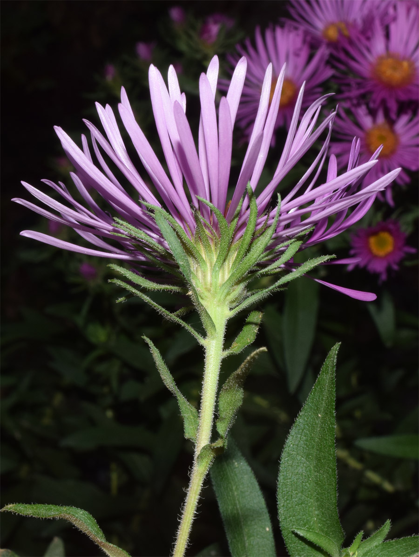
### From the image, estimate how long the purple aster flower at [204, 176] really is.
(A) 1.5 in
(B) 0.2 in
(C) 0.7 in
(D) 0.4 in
A

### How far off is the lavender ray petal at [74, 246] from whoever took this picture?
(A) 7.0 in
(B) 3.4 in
B

